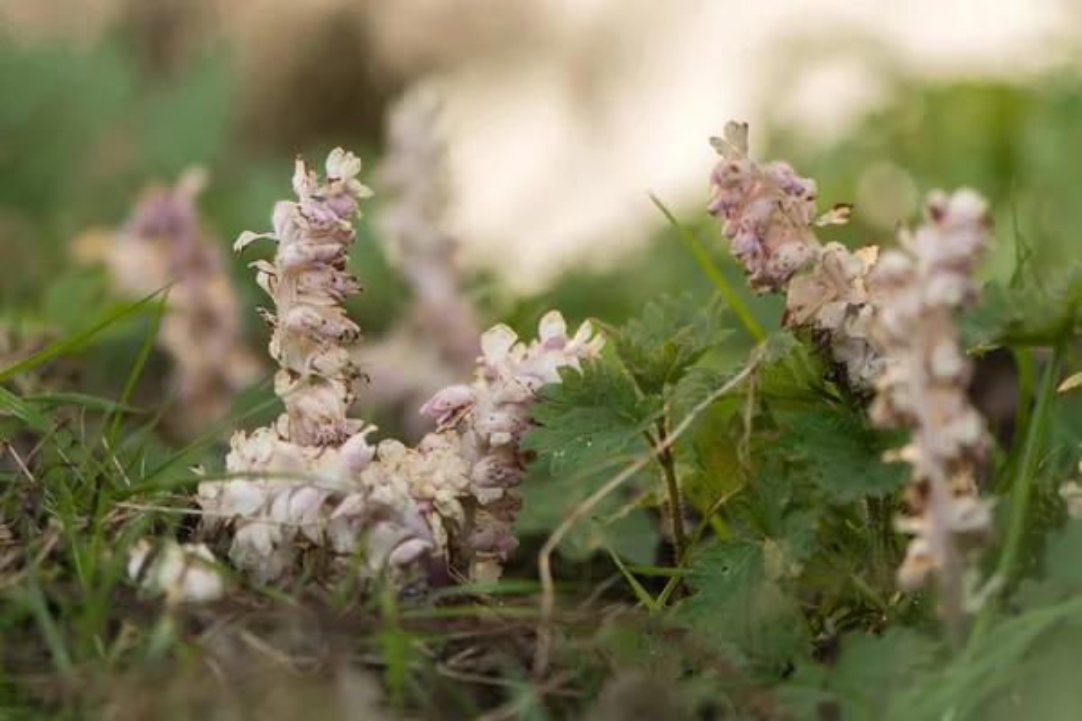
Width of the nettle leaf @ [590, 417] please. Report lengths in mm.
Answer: 35
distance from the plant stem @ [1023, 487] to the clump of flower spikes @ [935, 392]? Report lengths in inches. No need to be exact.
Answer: 3
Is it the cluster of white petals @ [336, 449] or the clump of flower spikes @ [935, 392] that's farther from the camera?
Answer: cluster of white petals
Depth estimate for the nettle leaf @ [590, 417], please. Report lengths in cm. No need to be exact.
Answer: 71
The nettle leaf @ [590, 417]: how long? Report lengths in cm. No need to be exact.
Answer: 5
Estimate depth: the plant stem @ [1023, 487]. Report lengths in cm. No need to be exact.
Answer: 68
